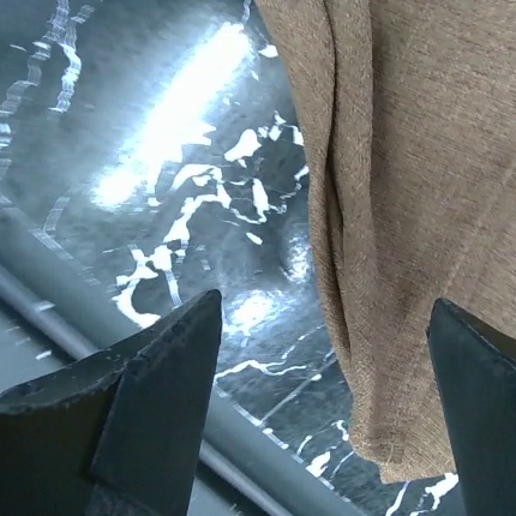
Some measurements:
1. Left or right of the gripper: the cloth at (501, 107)?
Easy: right.
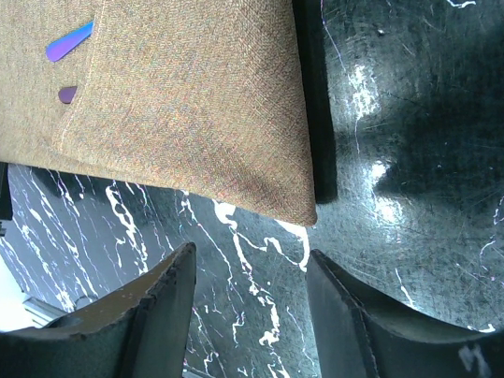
2. Left or right of the gripper: the cloth at (188, 103)?
Easy: left.
